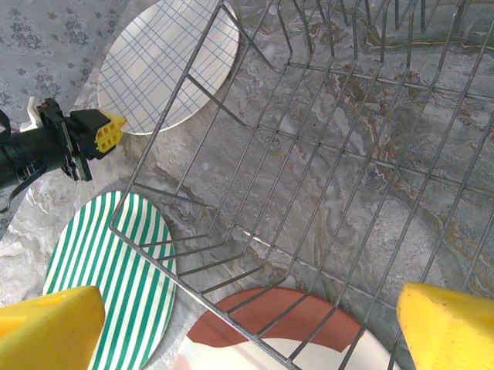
1. If the image centre were the origin and the x-axis pointed right, would the green-white striped plate at (89, 256)'s x value be positive or negative?
Negative
2. Because of the green-white striped plate at (89, 256), which side of the frame is the risky lane, right or left?
Left
